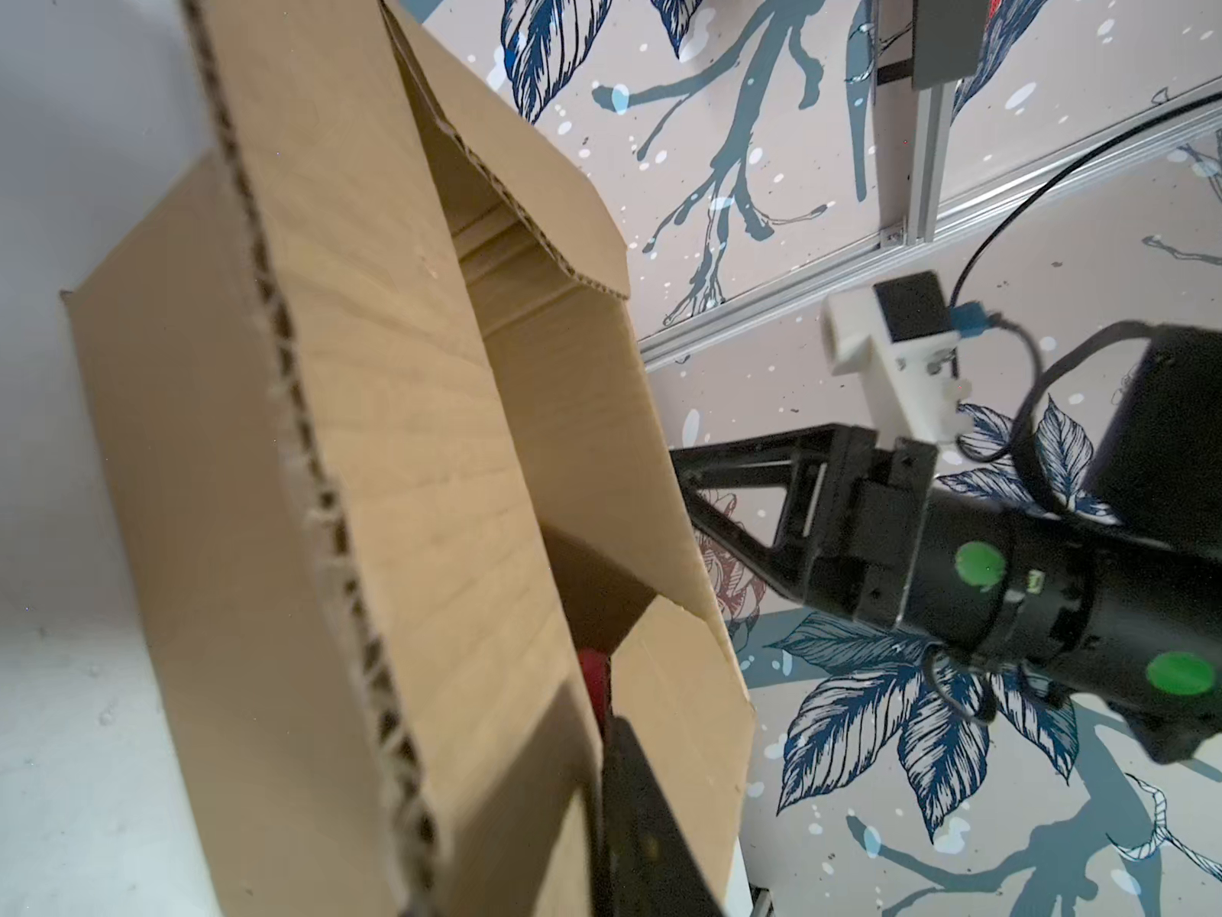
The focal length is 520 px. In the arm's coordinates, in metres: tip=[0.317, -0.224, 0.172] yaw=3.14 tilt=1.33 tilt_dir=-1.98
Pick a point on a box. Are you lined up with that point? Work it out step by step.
Box: at (387, 371)
Where the gripper would land, going straight down: (117, 796)
Error right in the image ≈ -0.061 m, ignoring height (the point only appears right of the landing spot because of the viewpoint)
Error up in the image ≈ 0.031 m
Image right, in the arm's axes = (cos(yaw), sin(yaw)) = (cos(3.14), sin(3.14)) = (-1.000, 0.002)
Image up, in the arm's axes = (-sin(yaw), cos(yaw)) = (-0.002, -1.000)
Move = error right × image right + error up × image up = -0.061 × (-1.000, 0.002) + 0.031 × (-0.002, -1.000) = (0.061, -0.031) m
Target = tip + move = (0.317, -0.224) + (0.061, -0.031) = (0.378, -0.255) m
Distance to move = √(0.061² + (-0.031)²) = 0.068 m
Lined up (within 0.02 m)? 0.068 ≥ 0.02, so no
